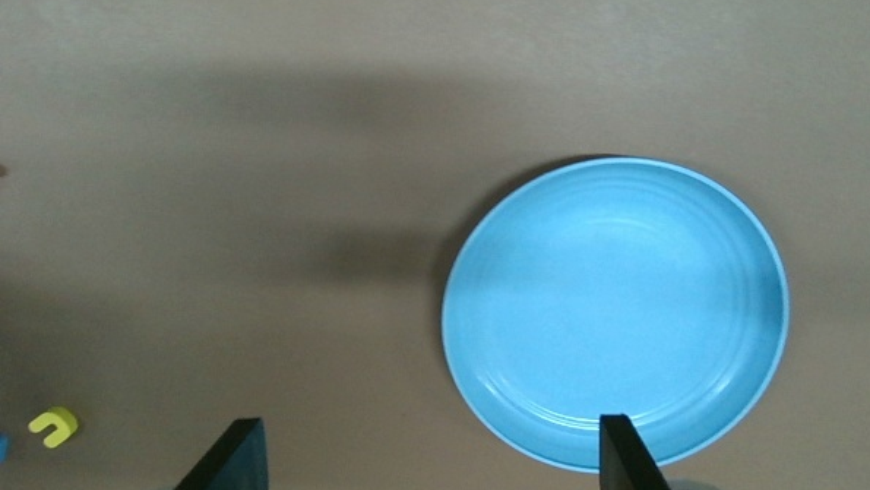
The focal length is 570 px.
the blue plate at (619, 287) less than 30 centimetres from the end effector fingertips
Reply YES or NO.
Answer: YES
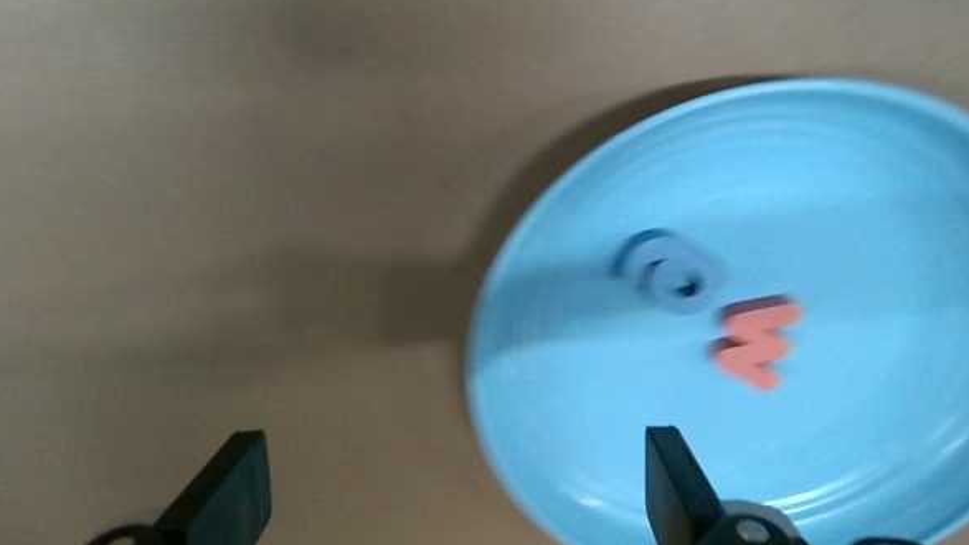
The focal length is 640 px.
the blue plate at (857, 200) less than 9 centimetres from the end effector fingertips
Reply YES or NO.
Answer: NO
